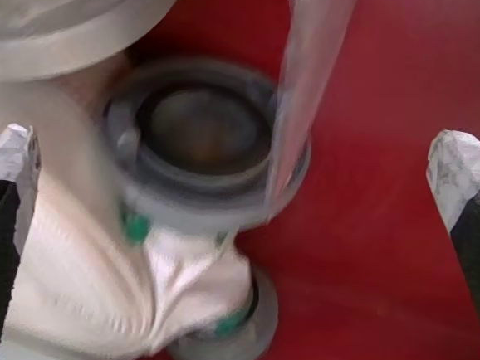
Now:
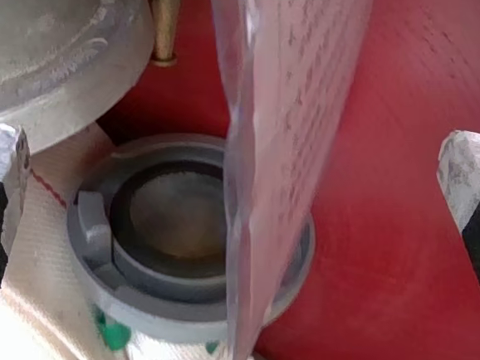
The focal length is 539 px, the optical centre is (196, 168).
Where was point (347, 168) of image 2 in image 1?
[341, 90]
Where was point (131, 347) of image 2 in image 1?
[150, 240]
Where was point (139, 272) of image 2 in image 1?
[160, 174]
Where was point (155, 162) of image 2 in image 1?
[173, 80]
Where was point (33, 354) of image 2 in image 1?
[67, 245]
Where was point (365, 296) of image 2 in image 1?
[350, 206]
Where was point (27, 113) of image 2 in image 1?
[87, 30]
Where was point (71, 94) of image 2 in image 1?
[121, 15]
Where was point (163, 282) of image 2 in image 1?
[184, 181]
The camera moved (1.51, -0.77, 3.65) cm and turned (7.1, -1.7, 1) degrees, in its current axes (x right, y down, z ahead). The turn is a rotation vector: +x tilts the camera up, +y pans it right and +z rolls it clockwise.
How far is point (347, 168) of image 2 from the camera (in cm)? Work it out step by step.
Match in image 1: (341, 90)
Lens distortion: small
With the camera's turn undone = (341, 90) rotated by (-7.1, 1.7, -1) degrees = (356, 154)
Shift in y = 154 − 168 = -14 px
Pixels from centre = 154 − 168 = -14 px
Depth = (focal length × move down − pixels from centre × move ahead) / shift = (539 × (-0.77) − (-14) × 3.65) / (-14) = (-415.03 − (-51.1)) / (-14) = -363.93 / (-14) = 26.0 cm
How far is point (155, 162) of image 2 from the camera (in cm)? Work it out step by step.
Match in image 1: (173, 80)
Lens distortion: small
With the camera's turn undone = (173, 80) rotated by (-7.1, 1.7, -1) degrees = (188, 148)
Shift in x = 188 − 155 = 33 px
Pixels from centre = 188 − 196 = -8 px
Depth = (focal length × move right − pixels from centre × move ahead) / shift = (539 × 1.51 − (-8) × 3.65) / 33 = (813.89 − (-29.2)) / 33 = 843.09 / 33 = 25.5 cm
